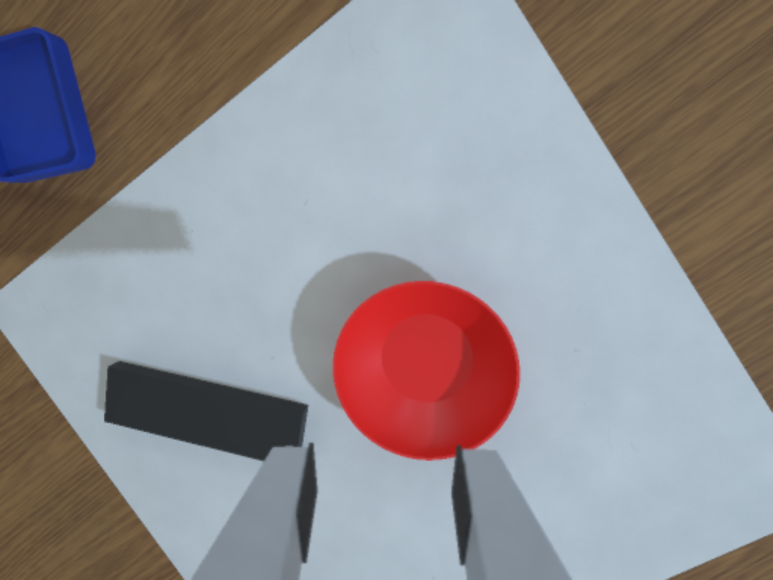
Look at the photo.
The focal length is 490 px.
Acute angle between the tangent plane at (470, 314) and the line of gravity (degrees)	44 deg
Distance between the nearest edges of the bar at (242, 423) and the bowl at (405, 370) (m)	0.030 m
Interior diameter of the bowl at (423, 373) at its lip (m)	0.082 m
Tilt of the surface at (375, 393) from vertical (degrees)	46 deg
